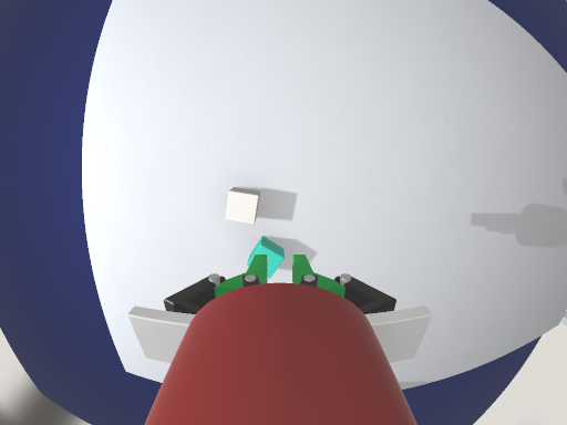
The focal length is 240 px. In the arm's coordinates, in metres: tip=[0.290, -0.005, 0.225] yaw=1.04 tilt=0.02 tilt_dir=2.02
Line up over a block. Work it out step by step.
Block: pixel (243, 205)
Where the gripper would land: (278, 203)
Offset right in the image ≈ -0.040 m
Offset up in the image ≈ 0.004 m
Image right, in the arm's axes = (cos(yaw), sin(yaw)) = (cos(1.04), sin(1.04)) = (0.506, 0.862)
Image up, in the arm's axes = (-sin(yaw), cos(yaw)) = (-0.862, 0.506)
Move = offset right × image right + offset up × image up = -0.040 × (0.506, 0.862) + 0.004 × (-0.862, 0.506) = (-0.024, -0.032) m
Goal = tip + move = (0.290, -0.005) + (-0.024, -0.032) = (0.266, -0.037) m
Distance to move = √((-0.024)² + (-0.032)²) = 0.040 m
Lined up already (within 0.02 m)? 0.040 ≥ 0.02, so no
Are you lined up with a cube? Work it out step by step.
Cube: pixel (272, 255)
Where the gripper would land: (278, 203)
Offset right in the image ≈ -0.007 m
Offset up in the image ≈ -0.056 m
Image right, in the arm's axes = (cos(yaw), sin(yaw)) = (cos(1.04), sin(1.04)) = (0.506, 0.862)
Image up, in the arm's axes = (-sin(yaw), cos(yaw)) = (-0.862, 0.506)
Move = offset right × image right + offset up × image up = -0.007 × (0.506, 0.862) + (-0.056) × (-0.862, 0.506) = (0.045, -0.034) m
Goal = tip + move = (0.290, -0.005) + (0.045, -0.034) = (0.335, -0.039) m
Distance to move = √(0.045² + (-0.034)²) = 0.056 m
Lined up (within 0.02 m)? 0.056 ≥ 0.02, so no
